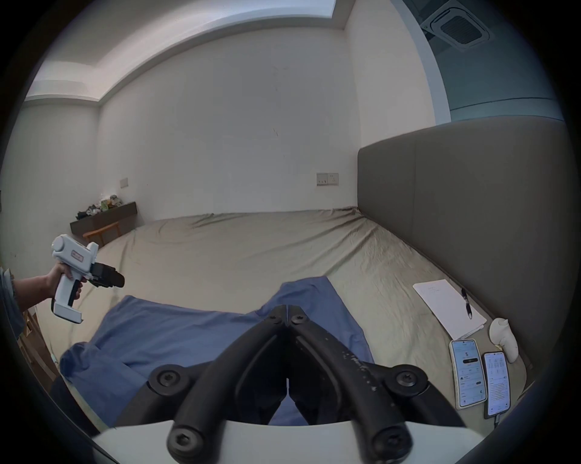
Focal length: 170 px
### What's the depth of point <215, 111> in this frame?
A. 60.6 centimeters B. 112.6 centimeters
B.

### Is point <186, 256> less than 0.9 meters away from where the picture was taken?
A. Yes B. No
A.

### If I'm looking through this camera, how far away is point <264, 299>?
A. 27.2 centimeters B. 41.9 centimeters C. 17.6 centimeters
B.

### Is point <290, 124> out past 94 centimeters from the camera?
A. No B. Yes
B.

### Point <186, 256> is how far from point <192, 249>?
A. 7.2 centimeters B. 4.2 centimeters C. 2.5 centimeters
A.

